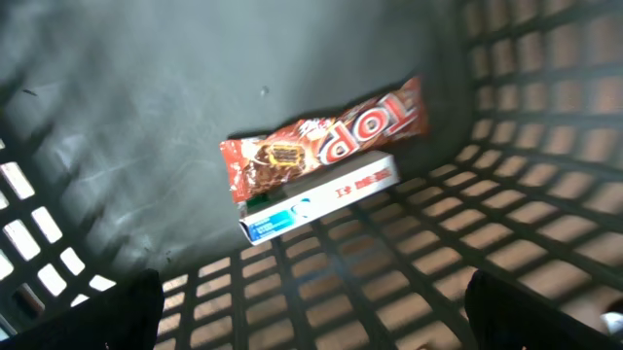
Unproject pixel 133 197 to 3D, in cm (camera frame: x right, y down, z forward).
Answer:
(-14.8, 1.9, 25.7)

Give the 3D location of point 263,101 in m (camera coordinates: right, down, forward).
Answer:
(-0.042, -0.061, 0.262)

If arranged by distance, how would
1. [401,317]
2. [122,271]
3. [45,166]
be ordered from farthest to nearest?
[122,271]
[45,166]
[401,317]

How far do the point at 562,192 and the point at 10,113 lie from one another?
0.379 m

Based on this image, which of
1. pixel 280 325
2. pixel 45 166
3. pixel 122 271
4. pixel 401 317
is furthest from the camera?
pixel 122 271

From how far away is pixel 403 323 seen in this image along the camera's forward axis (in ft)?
0.536

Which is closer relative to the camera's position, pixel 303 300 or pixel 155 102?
pixel 303 300

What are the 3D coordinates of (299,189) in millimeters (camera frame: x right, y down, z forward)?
(-12, 11, 250)

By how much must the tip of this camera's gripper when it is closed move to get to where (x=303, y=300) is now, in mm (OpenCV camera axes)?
(-6, 46, 105)

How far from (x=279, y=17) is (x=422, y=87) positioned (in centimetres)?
13.8

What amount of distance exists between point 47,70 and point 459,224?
1.022 ft

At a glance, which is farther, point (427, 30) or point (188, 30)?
point (427, 30)

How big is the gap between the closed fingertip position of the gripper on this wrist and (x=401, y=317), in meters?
0.096

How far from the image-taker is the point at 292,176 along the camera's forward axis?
26.7 cm

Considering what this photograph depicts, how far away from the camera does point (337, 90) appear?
0.272 meters

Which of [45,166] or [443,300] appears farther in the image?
[45,166]

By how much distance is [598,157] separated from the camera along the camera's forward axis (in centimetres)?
19.9

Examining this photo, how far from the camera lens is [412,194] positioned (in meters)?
0.269

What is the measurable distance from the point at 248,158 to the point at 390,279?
141 mm

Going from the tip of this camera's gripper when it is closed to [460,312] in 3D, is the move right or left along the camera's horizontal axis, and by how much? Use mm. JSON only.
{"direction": "right", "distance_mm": 75}

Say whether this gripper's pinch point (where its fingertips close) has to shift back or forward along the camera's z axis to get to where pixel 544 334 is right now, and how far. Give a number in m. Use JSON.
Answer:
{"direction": "back", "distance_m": 0.031}

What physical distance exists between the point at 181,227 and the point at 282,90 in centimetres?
14.6

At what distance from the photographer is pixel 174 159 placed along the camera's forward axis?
25.8 cm

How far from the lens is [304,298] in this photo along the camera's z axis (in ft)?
0.662

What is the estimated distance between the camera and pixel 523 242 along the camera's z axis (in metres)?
0.185

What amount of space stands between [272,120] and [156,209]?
0.402ft

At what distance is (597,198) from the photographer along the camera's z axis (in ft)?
0.614
